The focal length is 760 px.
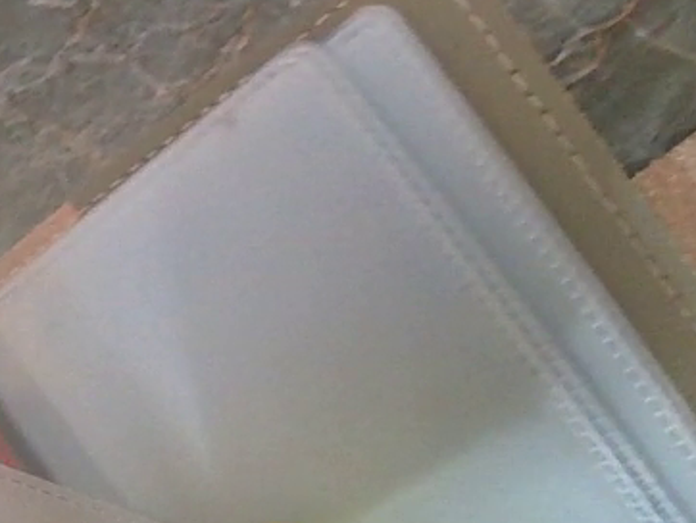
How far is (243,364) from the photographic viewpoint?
0.094m

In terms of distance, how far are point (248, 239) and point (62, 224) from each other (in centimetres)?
2.8

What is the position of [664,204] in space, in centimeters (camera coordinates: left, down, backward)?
(-3.8, -0.7, -9.8)

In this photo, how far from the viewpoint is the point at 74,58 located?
0.102m

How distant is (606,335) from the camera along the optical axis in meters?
0.093

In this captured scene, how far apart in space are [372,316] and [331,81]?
28 millimetres

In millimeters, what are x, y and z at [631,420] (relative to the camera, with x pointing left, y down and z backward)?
(-33, 19, -93)

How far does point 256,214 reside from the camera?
0.305 feet

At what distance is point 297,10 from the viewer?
10.0cm

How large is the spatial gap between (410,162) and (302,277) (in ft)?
0.062

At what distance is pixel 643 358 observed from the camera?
0.094 metres

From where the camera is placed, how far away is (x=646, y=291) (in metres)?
0.099

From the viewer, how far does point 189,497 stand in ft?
0.313

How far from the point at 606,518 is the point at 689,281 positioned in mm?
30

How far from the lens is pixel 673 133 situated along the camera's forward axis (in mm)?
98

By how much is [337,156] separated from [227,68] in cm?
2.2

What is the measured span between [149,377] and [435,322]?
0.121 feet

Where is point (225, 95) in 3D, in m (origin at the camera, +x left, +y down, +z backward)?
(0.016, -0.021, -0.097)
